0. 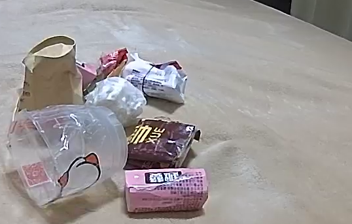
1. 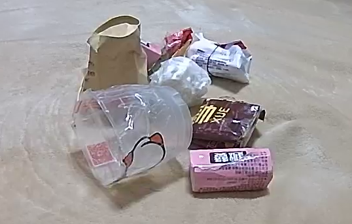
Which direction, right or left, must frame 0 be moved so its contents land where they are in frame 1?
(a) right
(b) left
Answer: a
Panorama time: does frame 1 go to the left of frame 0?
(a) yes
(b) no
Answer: a
